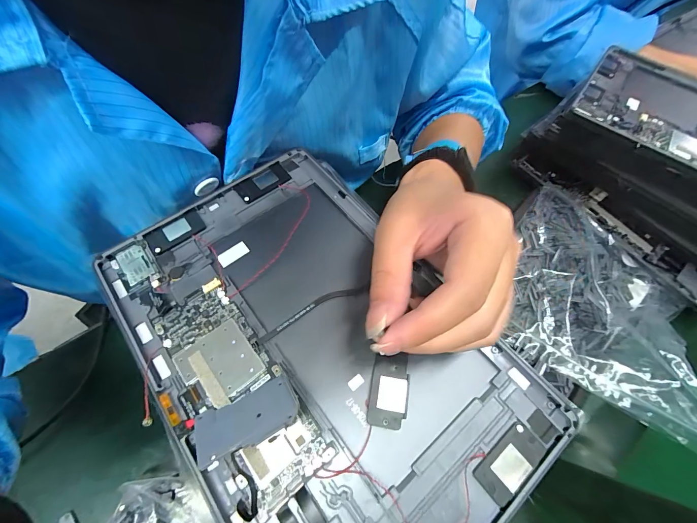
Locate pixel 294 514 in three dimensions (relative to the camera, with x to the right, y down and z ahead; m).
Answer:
(-0.025, 0.117, 0.142)

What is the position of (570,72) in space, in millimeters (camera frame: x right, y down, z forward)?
(294, -251, 405)

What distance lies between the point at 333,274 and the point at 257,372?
93 mm

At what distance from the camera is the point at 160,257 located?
202 millimetres

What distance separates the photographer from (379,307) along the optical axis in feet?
0.451

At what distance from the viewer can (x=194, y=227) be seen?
0.703 ft

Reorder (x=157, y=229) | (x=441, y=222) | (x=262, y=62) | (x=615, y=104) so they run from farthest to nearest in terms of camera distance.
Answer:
(x=615, y=104) > (x=157, y=229) > (x=262, y=62) > (x=441, y=222)

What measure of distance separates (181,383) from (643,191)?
416 millimetres

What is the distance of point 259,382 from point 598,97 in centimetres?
39.3

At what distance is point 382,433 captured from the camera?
0.158 m

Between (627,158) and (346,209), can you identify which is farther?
(627,158)

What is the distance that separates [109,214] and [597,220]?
46.3 cm

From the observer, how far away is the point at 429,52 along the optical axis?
0.806 ft

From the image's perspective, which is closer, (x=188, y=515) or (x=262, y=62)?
(x=262, y=62)

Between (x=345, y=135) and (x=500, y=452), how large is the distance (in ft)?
0.793

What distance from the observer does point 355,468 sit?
152 millimetres

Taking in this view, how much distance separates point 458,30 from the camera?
0.253 metres

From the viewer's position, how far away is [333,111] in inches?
9.14

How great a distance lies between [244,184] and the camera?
230mm

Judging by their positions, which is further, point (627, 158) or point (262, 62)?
point (627, 158)

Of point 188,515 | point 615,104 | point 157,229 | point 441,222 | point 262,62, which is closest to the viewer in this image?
point 441,222

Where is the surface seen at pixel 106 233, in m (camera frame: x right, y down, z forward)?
(-0.176, -0.020, 0.222)
